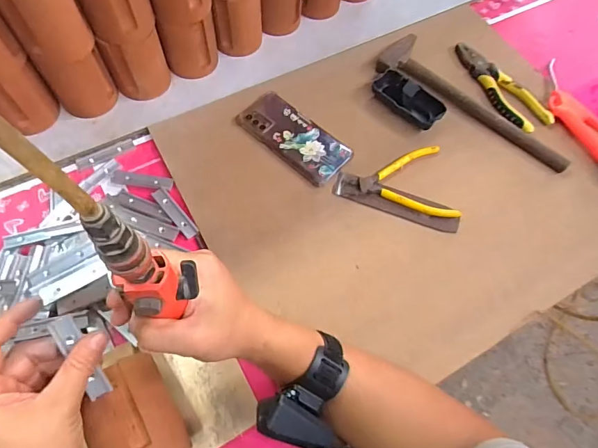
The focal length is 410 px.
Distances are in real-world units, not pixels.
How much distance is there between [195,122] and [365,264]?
1.023 ft

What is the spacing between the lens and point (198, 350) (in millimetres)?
317

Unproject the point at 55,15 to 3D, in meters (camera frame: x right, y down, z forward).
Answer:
(-0.267, -0.229, 0.449)

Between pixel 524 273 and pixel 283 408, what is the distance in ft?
1.148

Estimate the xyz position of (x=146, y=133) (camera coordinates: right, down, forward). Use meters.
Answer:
(-0.216, -0.128, 0.579)

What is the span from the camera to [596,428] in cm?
100.7

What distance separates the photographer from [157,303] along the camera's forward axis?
0.287m

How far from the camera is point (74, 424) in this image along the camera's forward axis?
29.8 cm

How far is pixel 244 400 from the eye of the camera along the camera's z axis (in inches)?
17.47

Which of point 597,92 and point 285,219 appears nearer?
point 285,219

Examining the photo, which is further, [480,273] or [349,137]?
[349,137]

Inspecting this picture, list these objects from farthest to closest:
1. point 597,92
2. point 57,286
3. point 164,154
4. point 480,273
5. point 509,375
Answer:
point 509,375 > point 597,92 > point 164,154 > point 480,273 > point 57,286

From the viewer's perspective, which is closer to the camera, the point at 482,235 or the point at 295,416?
the point at 295,416

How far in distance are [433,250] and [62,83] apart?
1.710 ft

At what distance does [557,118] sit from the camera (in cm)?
58.9

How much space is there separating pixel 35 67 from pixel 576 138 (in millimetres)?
719

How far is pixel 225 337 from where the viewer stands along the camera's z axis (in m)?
0.333

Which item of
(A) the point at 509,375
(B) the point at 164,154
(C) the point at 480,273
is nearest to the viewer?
(C) the point at 480,273

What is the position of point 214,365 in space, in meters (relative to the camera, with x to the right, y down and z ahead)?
(-0.095, 0.158, 0.456)

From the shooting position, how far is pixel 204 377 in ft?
1.473

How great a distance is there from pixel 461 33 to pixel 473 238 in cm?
35.6

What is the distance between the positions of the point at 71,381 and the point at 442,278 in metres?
0.407

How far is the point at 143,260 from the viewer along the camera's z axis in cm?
25.0
